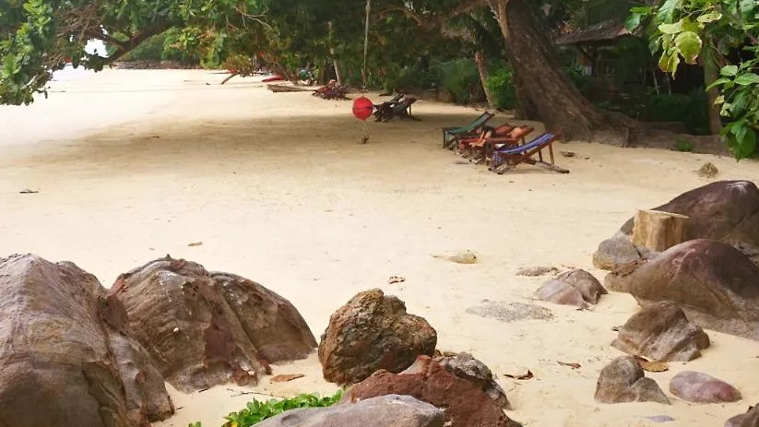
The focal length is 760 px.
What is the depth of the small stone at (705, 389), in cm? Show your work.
Opposite edges: (669, 380), (740, 398)
Actual span ≈ 37.3 cm
Span in the image = √((740 - 669)² + (398 - 380)²) = 73 px
Depth = focal length · actual span / span in the image = 760 · 37.3 / 73 = 388.3 cm
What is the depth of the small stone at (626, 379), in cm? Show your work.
Opposite edges: (594, 398), (668, 399)
Actual span ≈ 37.4 cm
Span in the image = √((668 - 594)² + (399 - 398)²) = 74 px
Depth = focal length · actual span / span in the image = 760 · 37.4 / 74 = 384.1 cm
